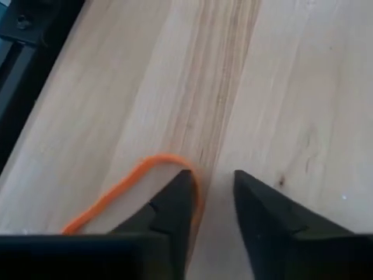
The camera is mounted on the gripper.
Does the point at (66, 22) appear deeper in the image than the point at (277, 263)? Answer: yes
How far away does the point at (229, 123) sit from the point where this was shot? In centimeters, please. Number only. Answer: 11.3
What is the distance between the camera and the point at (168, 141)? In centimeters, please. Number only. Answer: 11.3
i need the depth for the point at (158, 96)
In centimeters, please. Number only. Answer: 11.8
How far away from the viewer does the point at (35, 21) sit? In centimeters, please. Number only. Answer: 12.6
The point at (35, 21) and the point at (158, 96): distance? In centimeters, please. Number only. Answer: 7.3
